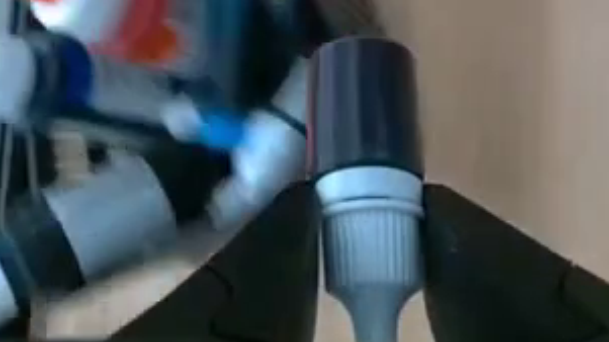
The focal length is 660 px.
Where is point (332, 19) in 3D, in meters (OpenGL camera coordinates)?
(0.009, 0.046, -0.194)

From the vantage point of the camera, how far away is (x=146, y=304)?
30.1cm

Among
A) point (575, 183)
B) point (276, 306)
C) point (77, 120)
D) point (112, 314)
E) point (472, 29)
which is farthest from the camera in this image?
point (112, 314)

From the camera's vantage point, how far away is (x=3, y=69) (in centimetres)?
21.7

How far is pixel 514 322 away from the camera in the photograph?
0.069 metres

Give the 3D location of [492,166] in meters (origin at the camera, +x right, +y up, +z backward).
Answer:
(0.058, 0.002, -0.204)

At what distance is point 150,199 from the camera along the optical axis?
0.805 ft

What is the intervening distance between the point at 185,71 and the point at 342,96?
0.403 feet

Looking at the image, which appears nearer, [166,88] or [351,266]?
[351,266]

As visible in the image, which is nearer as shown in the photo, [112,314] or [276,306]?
[276,306]

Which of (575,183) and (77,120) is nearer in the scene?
(575,183)

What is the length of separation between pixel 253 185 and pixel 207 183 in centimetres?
6.0

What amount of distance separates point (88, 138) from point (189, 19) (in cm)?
7.4

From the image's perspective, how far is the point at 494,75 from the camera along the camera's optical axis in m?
0.205

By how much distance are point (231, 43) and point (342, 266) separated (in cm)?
12.3

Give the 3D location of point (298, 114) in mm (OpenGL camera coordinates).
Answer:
(-2, 18, -202)

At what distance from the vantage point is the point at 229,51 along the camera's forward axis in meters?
0.207

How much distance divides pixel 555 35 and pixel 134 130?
0.518 ft

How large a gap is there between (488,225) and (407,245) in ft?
0.049

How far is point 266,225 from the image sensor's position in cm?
8.8

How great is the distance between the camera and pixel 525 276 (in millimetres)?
74

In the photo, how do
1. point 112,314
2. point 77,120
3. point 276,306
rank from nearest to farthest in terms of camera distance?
point 276,306 < point 77,120 < point 112,314

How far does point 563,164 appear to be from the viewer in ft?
0.625
